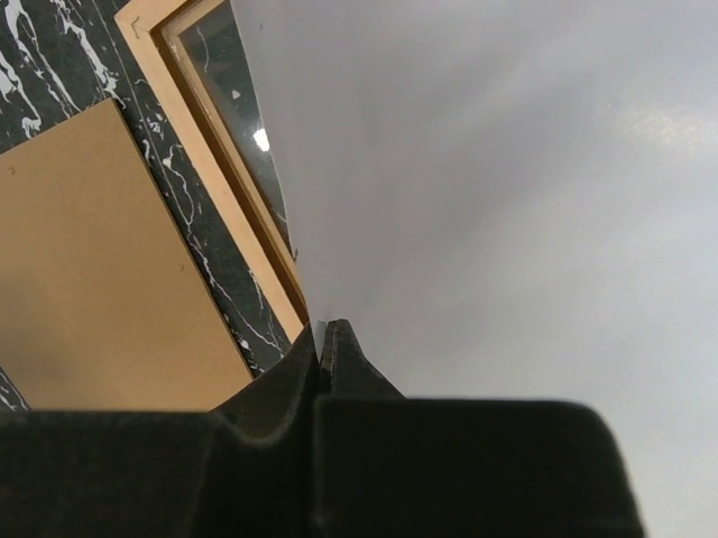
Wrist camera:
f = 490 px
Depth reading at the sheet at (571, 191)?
211 mm.
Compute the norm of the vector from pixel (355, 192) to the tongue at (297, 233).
I don't see the tongue anywhere in the frame.
